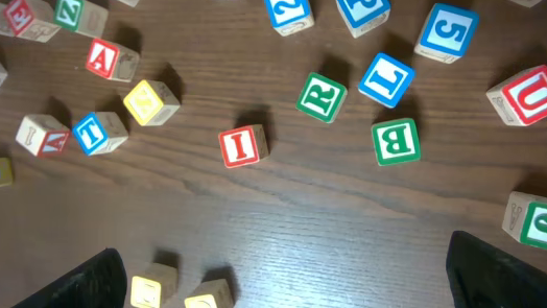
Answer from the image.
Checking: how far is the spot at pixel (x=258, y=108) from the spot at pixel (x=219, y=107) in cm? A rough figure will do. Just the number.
4

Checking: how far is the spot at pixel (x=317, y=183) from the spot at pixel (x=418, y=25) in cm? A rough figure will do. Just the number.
15

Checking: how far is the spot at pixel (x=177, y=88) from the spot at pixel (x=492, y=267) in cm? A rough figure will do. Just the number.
29

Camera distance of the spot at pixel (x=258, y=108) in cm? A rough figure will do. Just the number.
30

